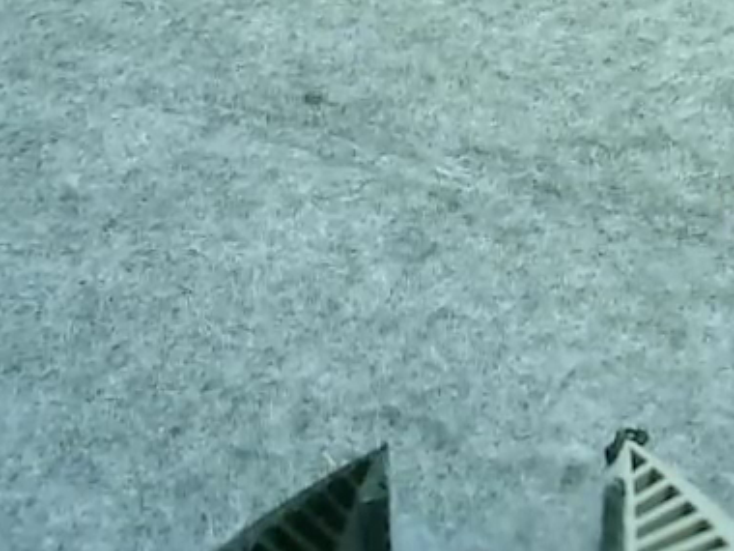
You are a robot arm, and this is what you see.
* **range to the spot at (174,279):** 8.0 in.
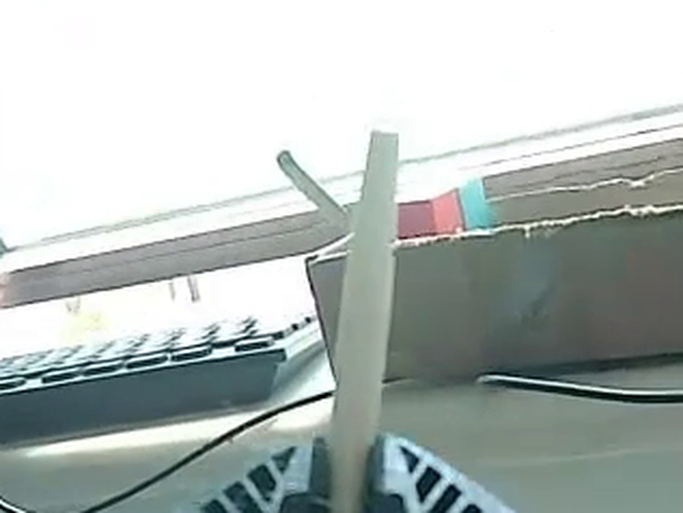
* **range to the keyboard at (18,378):** 16.5 in.
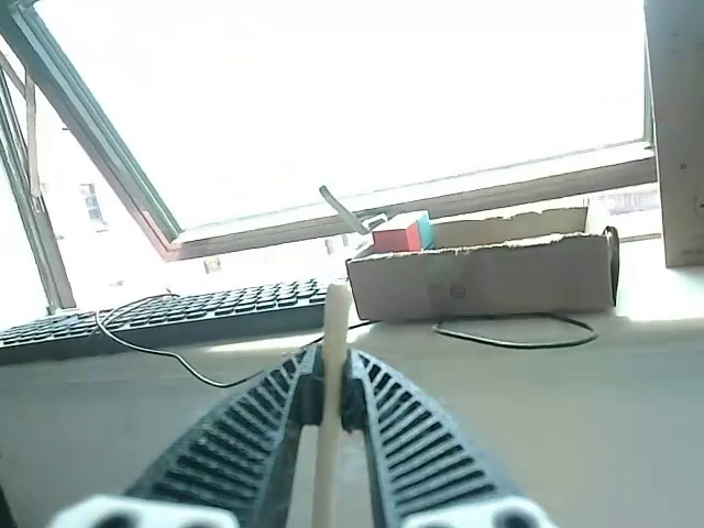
* **range to the keyboard at (188,315):** 17.0 in.
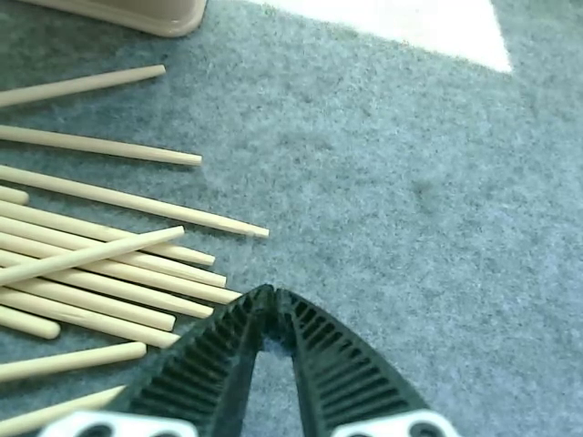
* **range to the chopsticks at (110,264):** 6.0 in.
